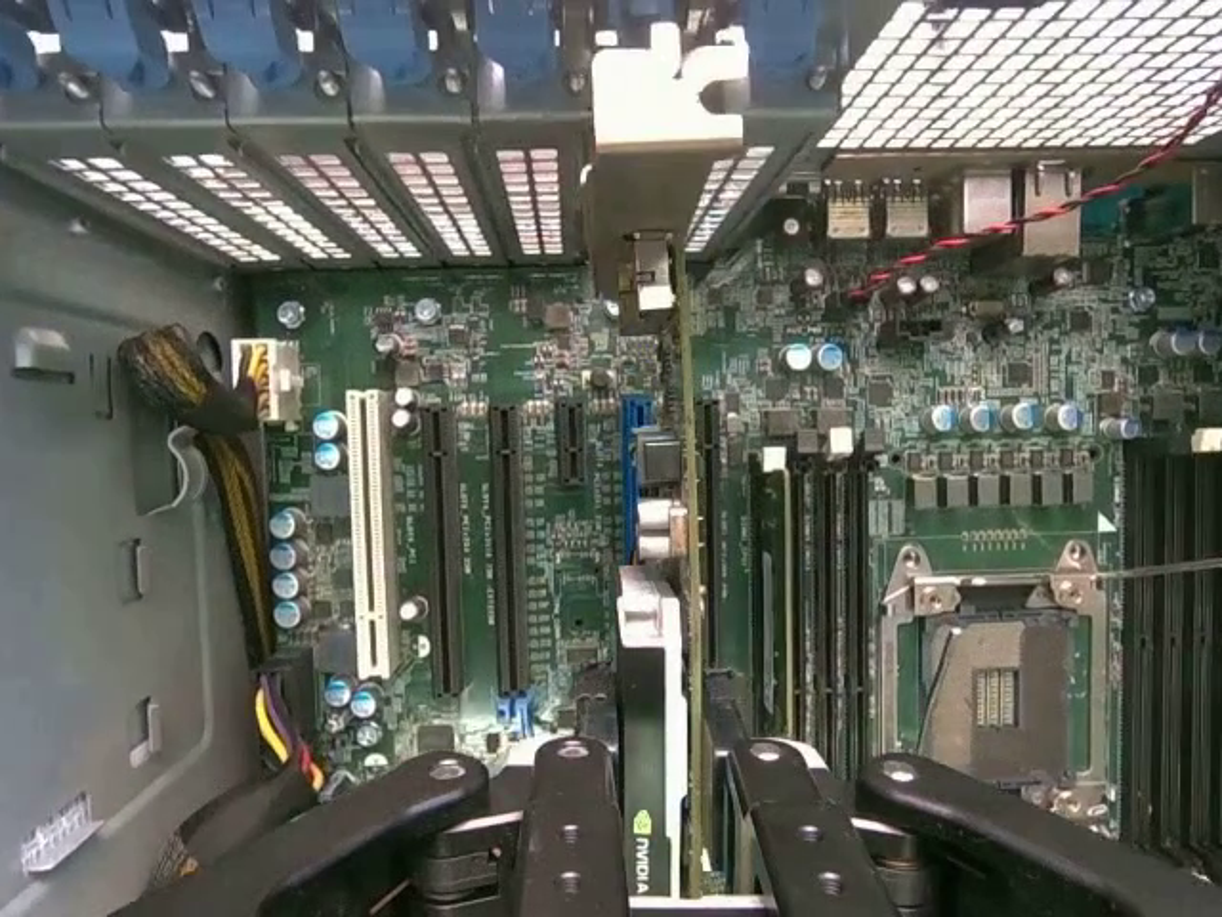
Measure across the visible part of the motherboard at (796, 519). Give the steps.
Real size ≈ 27.6 cm
Edge pixels: (273, 508), (1128, 526)
Size in the image = sqrt((1128 - 273)^2 + (526 - 508)^2) = 855 px
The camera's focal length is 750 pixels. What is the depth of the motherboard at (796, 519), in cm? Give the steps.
Depth = focal length * real size / size in the image = 750 * 27.6 / 855 = 24.2 cm
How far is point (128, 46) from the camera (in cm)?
11.1
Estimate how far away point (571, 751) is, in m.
0.11
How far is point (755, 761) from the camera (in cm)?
10.6
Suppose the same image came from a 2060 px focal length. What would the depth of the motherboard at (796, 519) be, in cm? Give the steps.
Depth = focal length * real size / size in the image = 2060 * 27.6 / 855 = 66.5 cm
